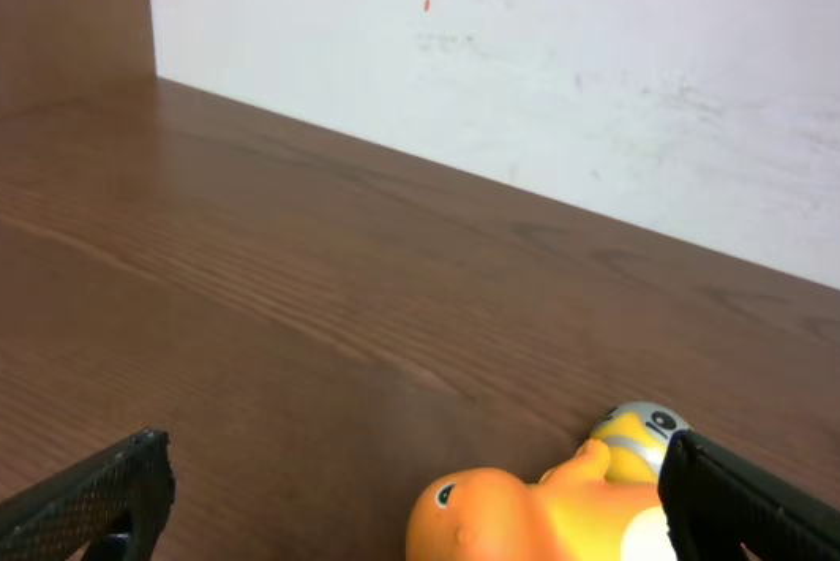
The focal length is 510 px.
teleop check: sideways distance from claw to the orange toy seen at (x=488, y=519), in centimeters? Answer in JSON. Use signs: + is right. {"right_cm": 3.1}
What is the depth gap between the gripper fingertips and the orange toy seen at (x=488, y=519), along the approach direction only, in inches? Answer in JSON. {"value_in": 2.5}
